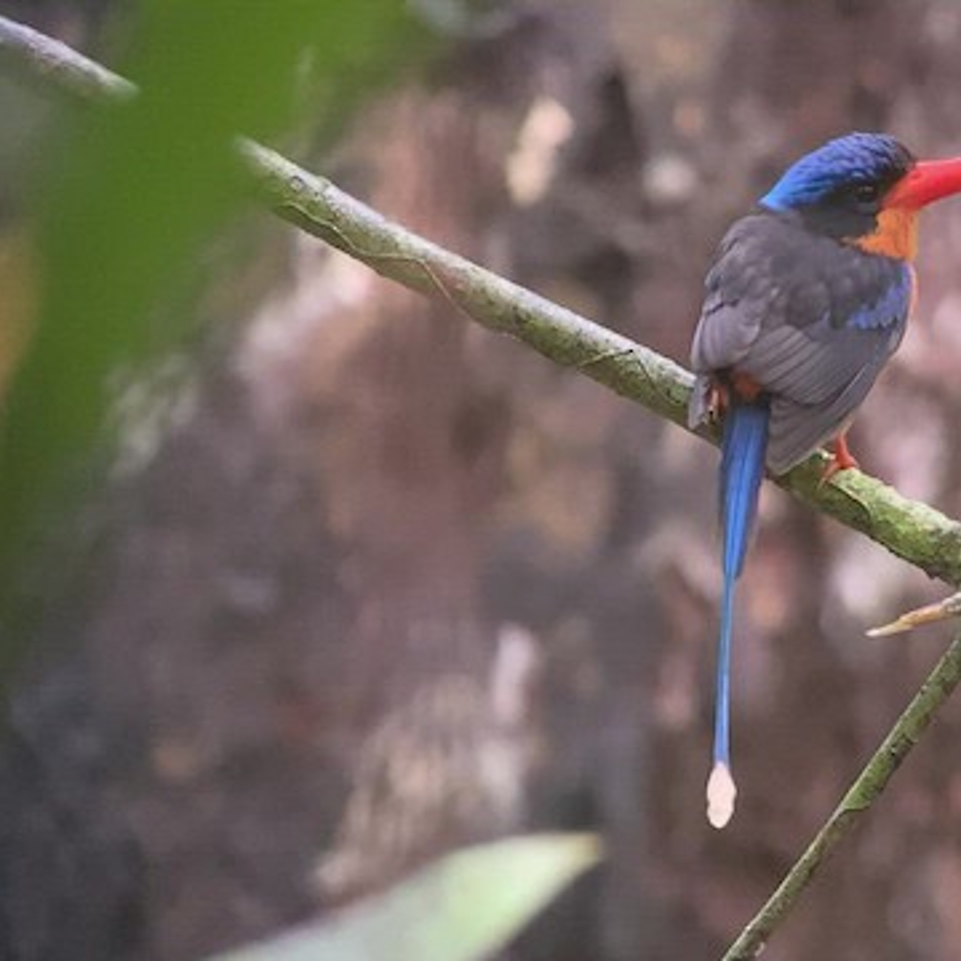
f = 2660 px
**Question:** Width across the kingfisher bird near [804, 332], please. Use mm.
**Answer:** I'd estimate 53 mm.

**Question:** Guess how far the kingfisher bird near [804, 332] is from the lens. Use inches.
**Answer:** Roughly 29.5 in.

